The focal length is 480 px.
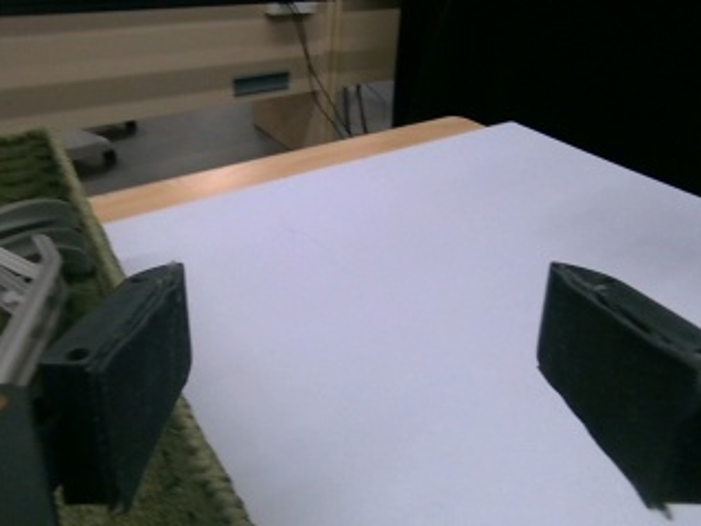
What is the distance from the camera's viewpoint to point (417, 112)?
140.5cm

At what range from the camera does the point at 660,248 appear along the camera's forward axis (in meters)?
0.467

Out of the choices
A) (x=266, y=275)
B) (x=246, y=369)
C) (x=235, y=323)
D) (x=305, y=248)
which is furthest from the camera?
(x=305, y=248)

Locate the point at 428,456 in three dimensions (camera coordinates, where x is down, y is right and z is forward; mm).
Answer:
(107, 42, 265)

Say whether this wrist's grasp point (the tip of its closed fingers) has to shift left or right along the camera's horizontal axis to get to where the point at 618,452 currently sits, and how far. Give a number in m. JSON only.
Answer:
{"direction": "right", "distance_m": 0.042}

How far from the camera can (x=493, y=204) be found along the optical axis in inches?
20.21

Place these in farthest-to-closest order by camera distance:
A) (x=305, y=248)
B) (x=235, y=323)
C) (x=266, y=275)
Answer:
(x=305, y=248) > (x=266, y=275) > (x=235, y=323)

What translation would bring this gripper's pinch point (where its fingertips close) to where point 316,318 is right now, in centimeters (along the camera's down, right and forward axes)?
(3.4, -2.7, 23.2)

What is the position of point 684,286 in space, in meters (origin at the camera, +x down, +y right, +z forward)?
(0.019, 0.282, 0.422)

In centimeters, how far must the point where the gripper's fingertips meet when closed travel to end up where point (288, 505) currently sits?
16.9

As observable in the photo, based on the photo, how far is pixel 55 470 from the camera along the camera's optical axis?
0.204 ft

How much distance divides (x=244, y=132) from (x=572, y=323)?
2138 millimetres

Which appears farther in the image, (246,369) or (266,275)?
(266,275)

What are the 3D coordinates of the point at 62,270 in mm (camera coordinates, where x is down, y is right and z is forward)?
(5, -206, 322)

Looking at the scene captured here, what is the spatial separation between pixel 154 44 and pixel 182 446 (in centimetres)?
145.0

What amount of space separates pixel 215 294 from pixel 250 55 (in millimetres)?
1336

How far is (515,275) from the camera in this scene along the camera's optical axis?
41.4 cm

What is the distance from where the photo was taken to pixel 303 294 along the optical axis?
36.6 centimetres

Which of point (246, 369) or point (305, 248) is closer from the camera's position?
point (246, 369)

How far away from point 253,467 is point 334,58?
62.05 inches

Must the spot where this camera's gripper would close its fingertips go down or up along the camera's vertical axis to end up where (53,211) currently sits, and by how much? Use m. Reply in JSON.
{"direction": "up", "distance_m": 0.043}

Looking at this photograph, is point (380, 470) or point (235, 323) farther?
point (235, 323)

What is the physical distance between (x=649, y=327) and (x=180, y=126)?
2258 millimetres

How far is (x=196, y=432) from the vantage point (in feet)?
0.442

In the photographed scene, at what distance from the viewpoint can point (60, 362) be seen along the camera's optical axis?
0.196ft

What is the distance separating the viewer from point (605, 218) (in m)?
0.510

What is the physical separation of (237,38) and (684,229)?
1.331 meters
